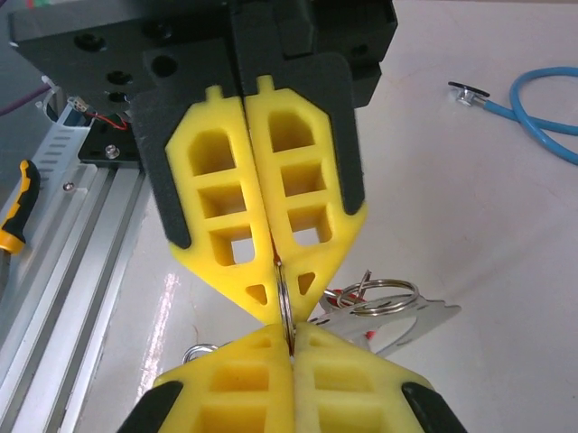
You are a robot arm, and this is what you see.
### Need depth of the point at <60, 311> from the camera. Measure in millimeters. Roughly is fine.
264

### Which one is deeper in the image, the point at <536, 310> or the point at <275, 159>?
point at <536, 310>

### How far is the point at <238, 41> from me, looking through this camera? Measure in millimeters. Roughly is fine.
83

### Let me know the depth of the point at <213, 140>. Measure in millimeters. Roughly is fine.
89

